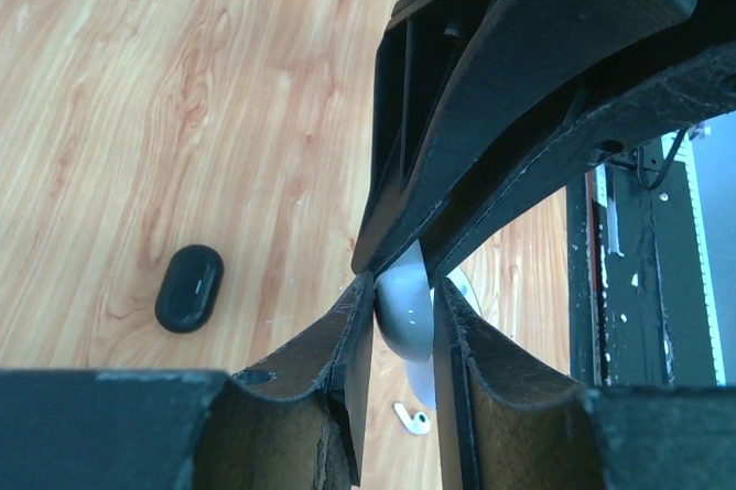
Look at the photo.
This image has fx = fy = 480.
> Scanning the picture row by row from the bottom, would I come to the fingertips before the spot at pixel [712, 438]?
No
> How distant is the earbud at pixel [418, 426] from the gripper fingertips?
Roughly 25.4 centimeters
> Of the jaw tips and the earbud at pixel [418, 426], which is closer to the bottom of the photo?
The earbud at pixel [418, 426]
